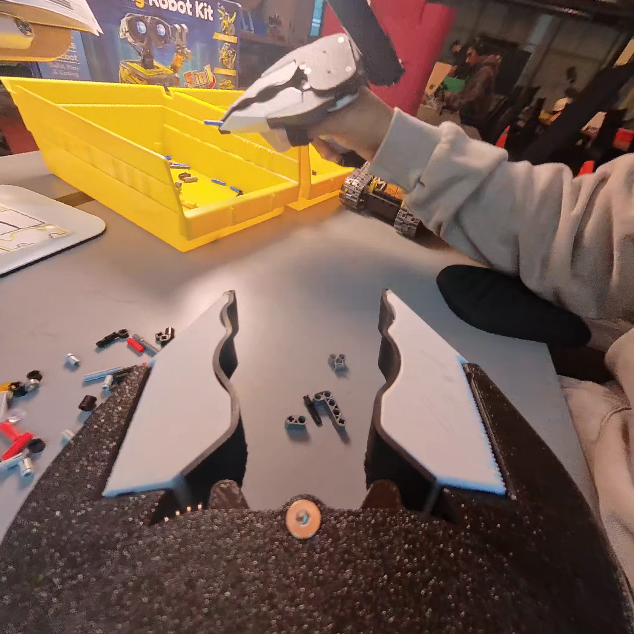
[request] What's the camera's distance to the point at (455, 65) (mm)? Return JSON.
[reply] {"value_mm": 3991}
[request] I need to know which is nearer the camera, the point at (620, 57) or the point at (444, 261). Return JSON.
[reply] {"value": "point at (444, 261)"}
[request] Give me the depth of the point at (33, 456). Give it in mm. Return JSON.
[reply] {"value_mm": 168}
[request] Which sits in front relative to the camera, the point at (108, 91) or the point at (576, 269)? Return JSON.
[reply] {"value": "point at (576, 269)"}
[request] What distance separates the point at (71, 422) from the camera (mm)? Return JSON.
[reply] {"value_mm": 186}
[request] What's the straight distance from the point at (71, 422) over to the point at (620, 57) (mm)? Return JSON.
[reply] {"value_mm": 7105}
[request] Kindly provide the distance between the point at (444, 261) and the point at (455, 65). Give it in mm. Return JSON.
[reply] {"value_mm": 4938}
